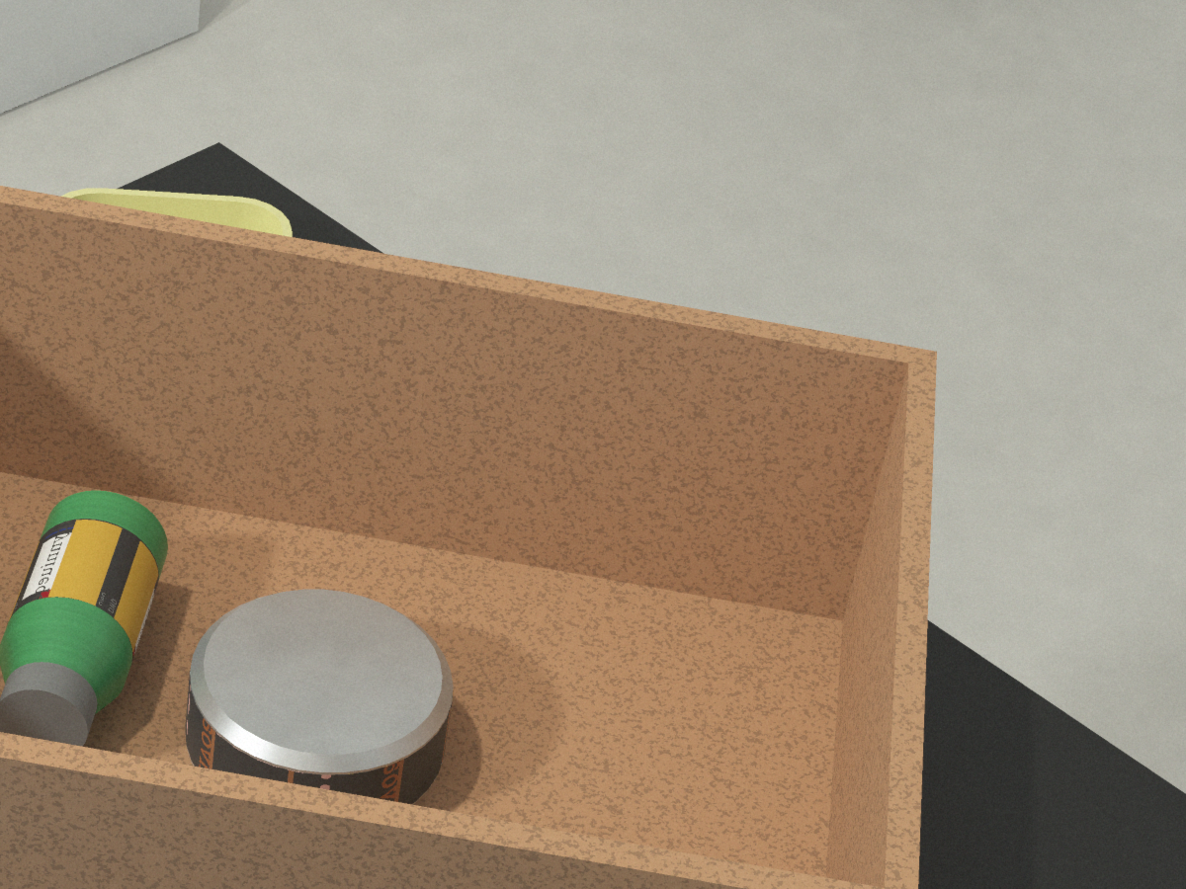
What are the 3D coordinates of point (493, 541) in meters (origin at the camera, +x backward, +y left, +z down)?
(-1.121, 0.035, 0.034)

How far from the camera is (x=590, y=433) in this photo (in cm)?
108.6

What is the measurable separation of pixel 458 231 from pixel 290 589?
135.7 centimetres

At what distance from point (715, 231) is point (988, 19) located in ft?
1.495

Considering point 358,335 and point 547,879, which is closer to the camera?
point 547,879

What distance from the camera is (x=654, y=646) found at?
1.102 meters

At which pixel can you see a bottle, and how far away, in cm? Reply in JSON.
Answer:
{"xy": [79, 615], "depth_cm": 101.3}

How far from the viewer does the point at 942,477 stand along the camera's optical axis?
2.286 m

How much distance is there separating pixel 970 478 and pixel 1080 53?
0.630m

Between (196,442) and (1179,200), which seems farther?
(1179,200)

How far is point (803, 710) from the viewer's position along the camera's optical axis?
1088 millimetres

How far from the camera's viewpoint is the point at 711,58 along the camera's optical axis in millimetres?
2685

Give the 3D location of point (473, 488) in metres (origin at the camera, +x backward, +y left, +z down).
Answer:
(-1.107, 0.042, 0.015)

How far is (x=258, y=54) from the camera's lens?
8.504 feet

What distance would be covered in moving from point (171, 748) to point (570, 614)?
0.156 meters

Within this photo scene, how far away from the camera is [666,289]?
241.8 cm

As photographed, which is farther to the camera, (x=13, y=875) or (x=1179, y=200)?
(x=1179, y=200)

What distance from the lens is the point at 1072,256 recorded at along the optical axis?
8.301ft
